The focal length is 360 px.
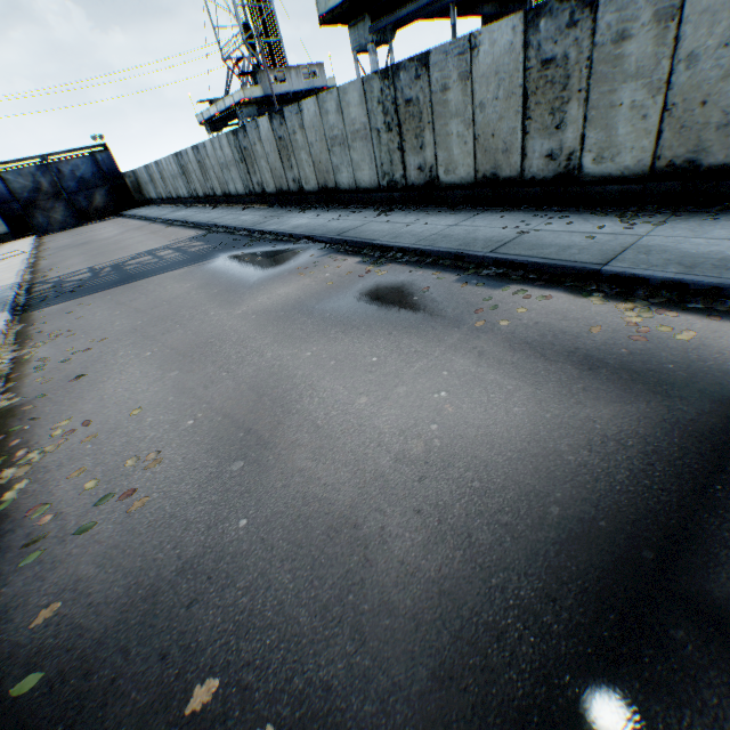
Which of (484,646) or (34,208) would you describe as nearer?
(484,646)

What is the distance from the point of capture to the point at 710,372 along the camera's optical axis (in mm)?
3297

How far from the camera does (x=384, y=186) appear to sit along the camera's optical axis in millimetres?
11555

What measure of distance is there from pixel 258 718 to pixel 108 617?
1348 millimetres

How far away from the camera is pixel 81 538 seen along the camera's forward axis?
10.3 ft

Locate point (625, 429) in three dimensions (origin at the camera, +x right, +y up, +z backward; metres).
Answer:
(2.11, -0.52, -2.96)

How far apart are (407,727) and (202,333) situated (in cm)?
607

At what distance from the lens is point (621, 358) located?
3691mm

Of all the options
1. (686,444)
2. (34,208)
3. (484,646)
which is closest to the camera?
(484,646)

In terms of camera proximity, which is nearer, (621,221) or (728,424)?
(728,424)

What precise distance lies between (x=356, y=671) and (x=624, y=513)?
193cm

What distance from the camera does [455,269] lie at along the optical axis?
6.61 m

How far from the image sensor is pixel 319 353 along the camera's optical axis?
5027mm

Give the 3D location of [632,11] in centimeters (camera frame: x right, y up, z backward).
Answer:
(419, 553, -571)

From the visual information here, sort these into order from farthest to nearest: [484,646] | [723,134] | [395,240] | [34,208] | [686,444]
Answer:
[34,208] → [395,240] → [723,134] → [686,444] → [484,646]

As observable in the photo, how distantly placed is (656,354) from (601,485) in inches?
73.9

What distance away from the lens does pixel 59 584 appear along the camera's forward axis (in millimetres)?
2797

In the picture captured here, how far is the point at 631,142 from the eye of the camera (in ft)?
21.2

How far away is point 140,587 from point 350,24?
67.4 ft

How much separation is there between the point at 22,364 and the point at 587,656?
932cm

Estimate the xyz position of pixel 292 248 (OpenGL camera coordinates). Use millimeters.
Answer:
(-2088, 3371, -10523)

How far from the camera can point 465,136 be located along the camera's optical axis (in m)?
8.74

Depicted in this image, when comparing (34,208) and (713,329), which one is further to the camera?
(34,208)
